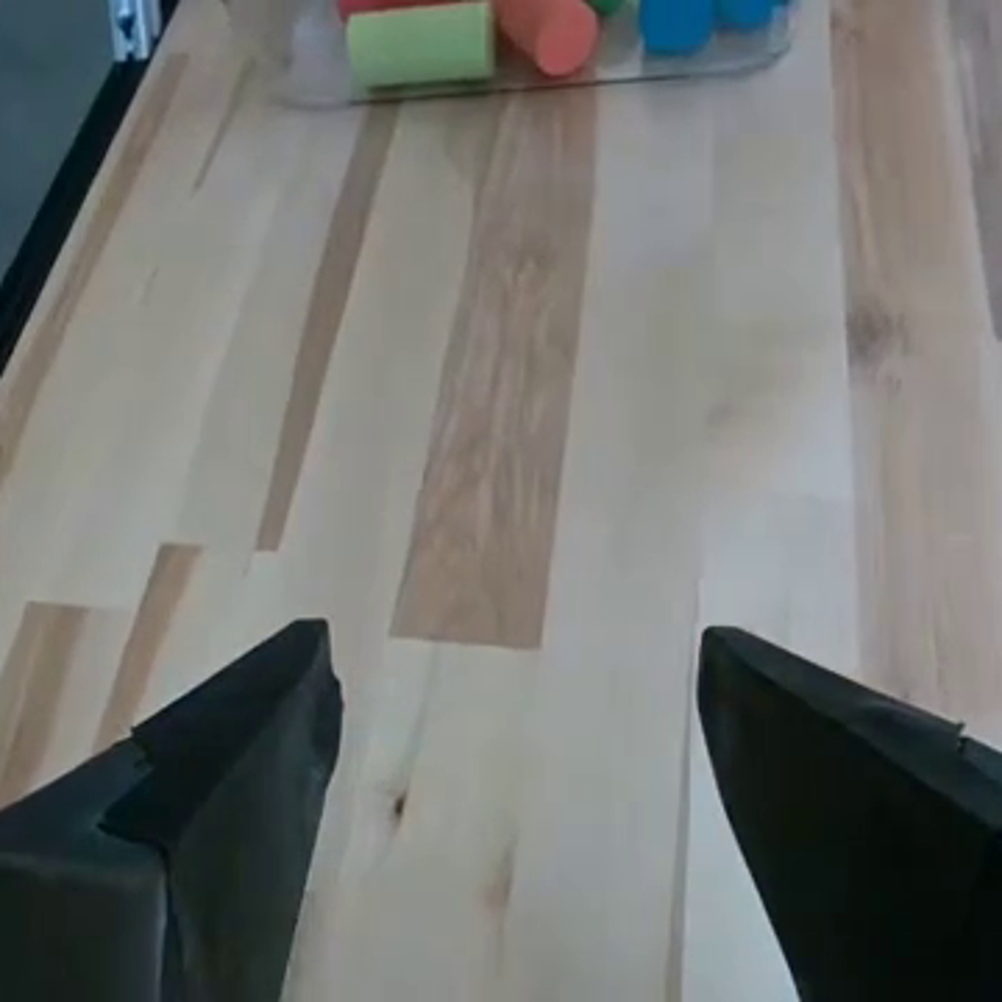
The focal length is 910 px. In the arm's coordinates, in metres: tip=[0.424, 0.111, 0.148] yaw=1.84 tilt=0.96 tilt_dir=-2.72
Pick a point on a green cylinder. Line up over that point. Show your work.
Green cylinder: pixel (418, 43)
Where the gripper would land: (607, 891)
Gap right in the picture ≈ -0.043 m
Gap up in the picture ≈ 0.323 m
Picture right, in the arm's axes = (cos(yaw), sin(yaw)) = (cos(1.84), sin(1.84)) = (-0.266, 0.964)
Picture up, in the arm's axes = (-sin(yaw), cos(yaw)) = (-0.964, -0.266)
Move = gap right * picture right + gap up * picture up = -0.043 * (-0.266, 0.964) + 0.323 * (-0.964, -0.266) = (-0.300, -0.127) m
Goal = tip + move = (0.424, 0.111) + (-0.300, -0.127) = (0.124, -0.016) m
Distance to move = sqrt((-0.300)^2 + (-0.127)^2) = 0.326 m
Lined up before moving (within 0.02 m)? 0.326 >= 0.02, so no
